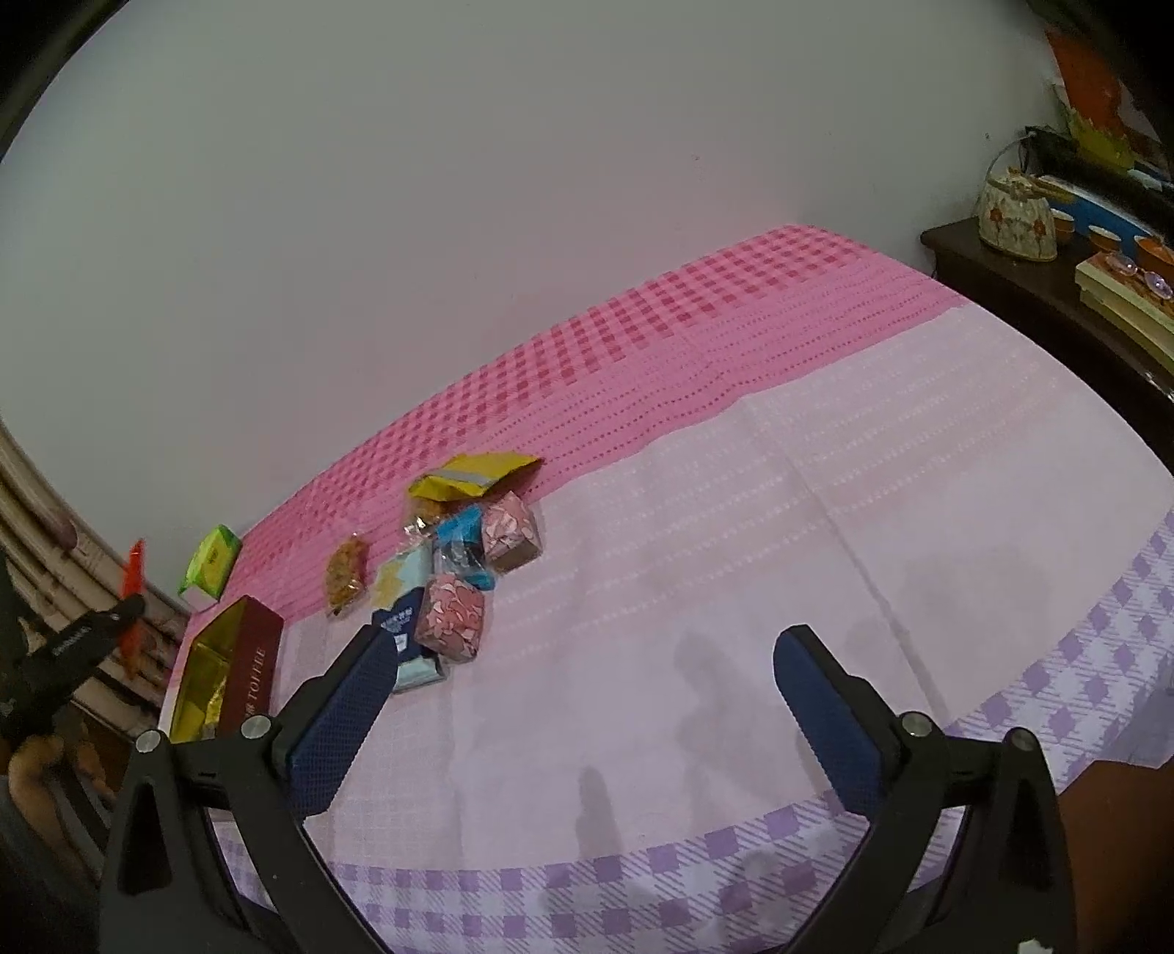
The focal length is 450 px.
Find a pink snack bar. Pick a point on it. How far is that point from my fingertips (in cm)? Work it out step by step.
Where the fingertips would meet: at (588, 623), depth ≈ 12.9 cm
Pink snack bar: at (511, 541), depth ≈ 28.7 cm
Ahead = object depth − fingertip depth = 28.7 − 12.9 = 15.8 cm
Right of the fingertips ≈ -4.8 cm
Down from the fingertips ≈ -0.9 cm
Straight-line distance = √(ahead² + right² + down²) = √(15.8² + (-4.8)² + (-0.9)²) = 16.5 cm
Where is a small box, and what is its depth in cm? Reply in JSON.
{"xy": [205, 577], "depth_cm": 54.4}
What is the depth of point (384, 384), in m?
0.55
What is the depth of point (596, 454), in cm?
33.6
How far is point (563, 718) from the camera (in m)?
0.21
